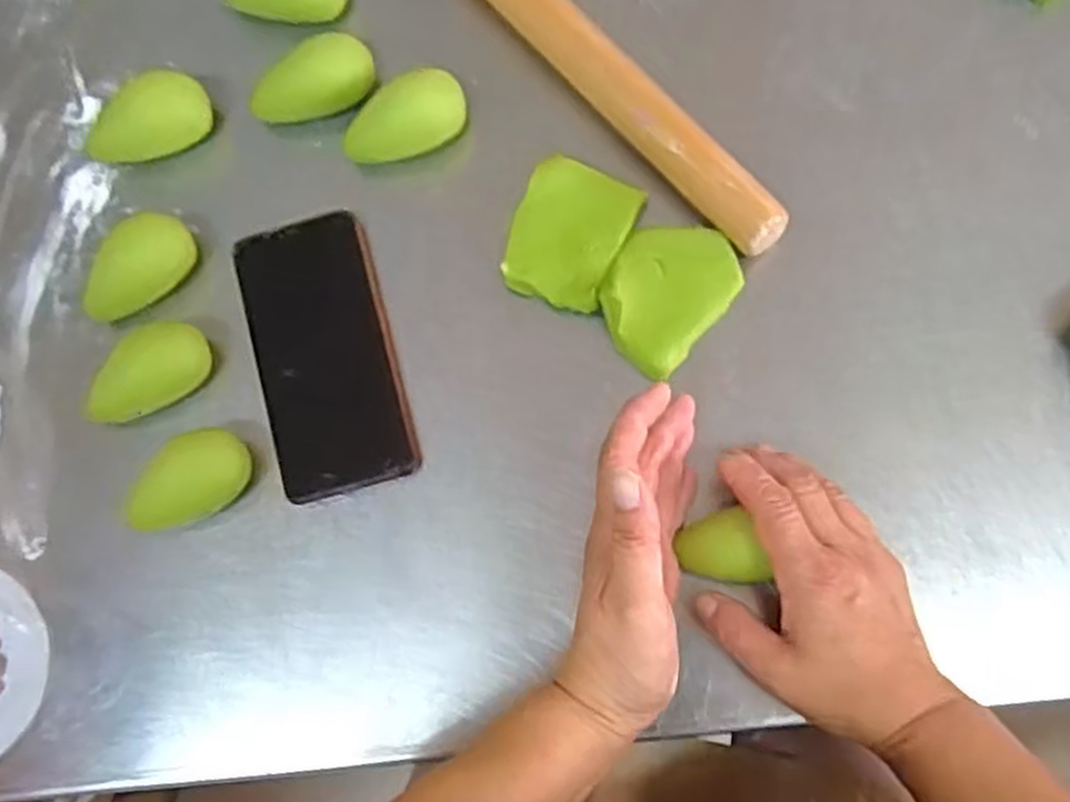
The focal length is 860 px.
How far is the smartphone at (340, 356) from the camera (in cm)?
47.4
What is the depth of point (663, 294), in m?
0.453
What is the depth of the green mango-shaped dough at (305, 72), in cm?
48.8
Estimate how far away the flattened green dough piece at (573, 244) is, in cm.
47.4
